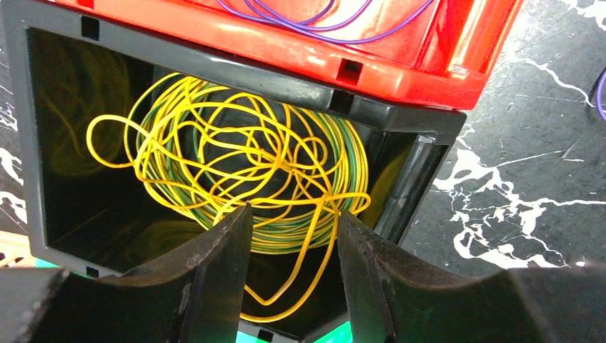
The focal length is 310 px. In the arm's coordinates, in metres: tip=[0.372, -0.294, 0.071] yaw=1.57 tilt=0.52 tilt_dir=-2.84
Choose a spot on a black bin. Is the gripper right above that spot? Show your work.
Black bin: pixel (421, 164)
Spot straight below the gripper: (304, 181)
Error right in the image ≈ 0.058 m
Error up in the image ≈ 0.025 m
Image right, in the arm's axes = (cos(yaw), sin(yaw)) = (cos(1.57), sin(1.57)) = (0.001, 1.000)
Image up, in the arm's axes = (-sin(yaw), cos(yaw)) = (-1.000, 0.001)
Move = error right × image right + error up × image up = 0.058 × (0.001, 1.000) + 0.025 × (-1.000, 0.001) = (-0.025, 0.058) m
Goal = tip + move = (0.372, -0.294) + (-0.025, 0.058) = (0.347, -0.236) m
Distance to move = √((-0.025)² + 0.058²) = 0.063 m
Lined up (within 0.02 m)? 0.063 ≥ 0.02, so no
